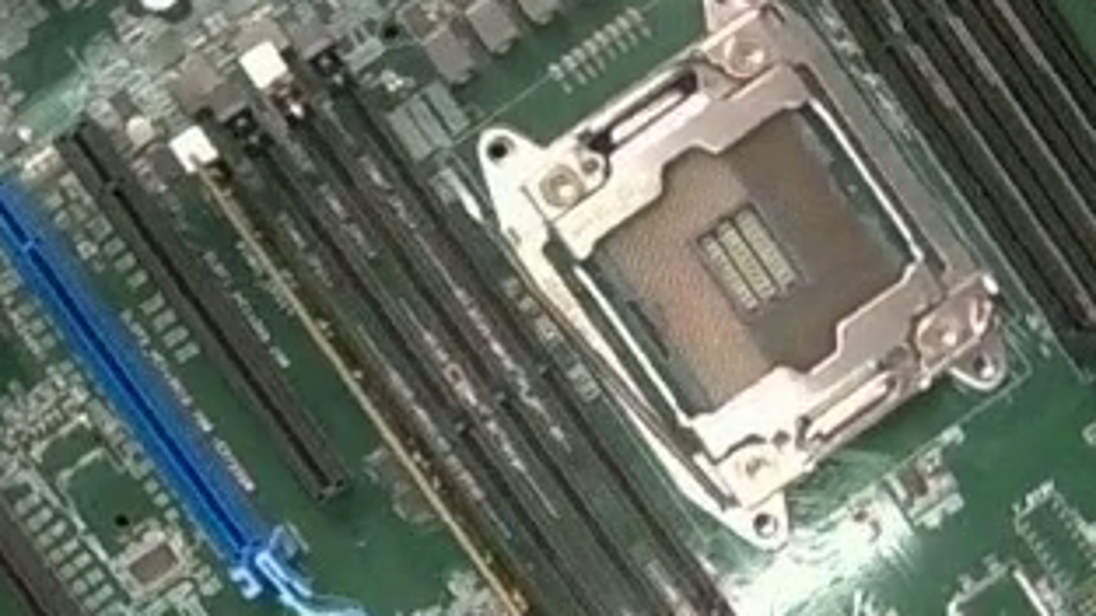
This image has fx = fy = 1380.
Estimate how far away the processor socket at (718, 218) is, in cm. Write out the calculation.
True span ≈ 8.2 cm
Opposite edges: (629, 96), (870, 423)
Apparent span = sqrt((870 - 629)^2 + (423 - 96)^2) = 406 px
Distance from the camera = focal length * true span / apparent span = 1380 * 8.2 / 406 = 27.9 cm
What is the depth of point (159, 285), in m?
0.270
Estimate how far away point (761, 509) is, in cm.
28.2
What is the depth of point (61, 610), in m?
0.273
